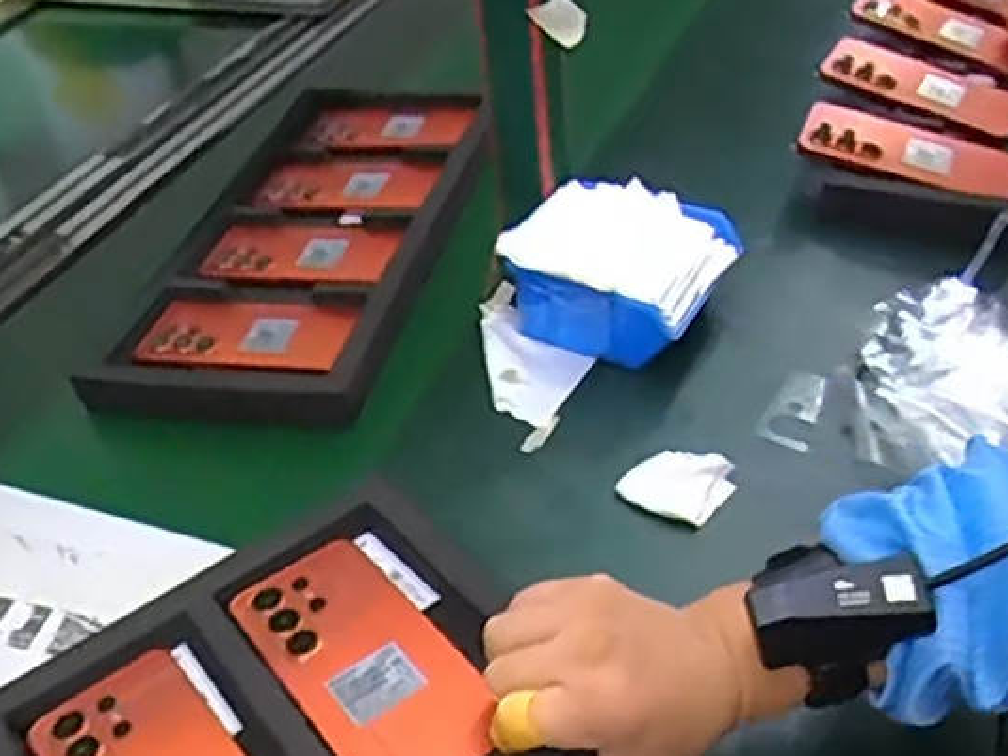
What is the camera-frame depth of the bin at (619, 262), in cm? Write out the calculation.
Edges: (495, 249), (744, 249)
Real size parallel to the image plane ≈ 18.6 cm
Size in the image = 744 − 495 = 249 px
Focal length ≈ 1060 px
Distance = focal length × real size ÷ size in the image = 1060 × 18.6 ÷ 249 = 79.2 cm
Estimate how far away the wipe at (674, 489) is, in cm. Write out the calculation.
Edges: (613, 488), (736, 487)
Real size parallel to the image plane ≈ 7.7 cm
Size in the image = √((736 − 613)² + (488 − 487)²) = 123 px
Distance = focal length × real size ÷ size in the image = 1060 × 7.7 ÷ 123 = 66.4 cm
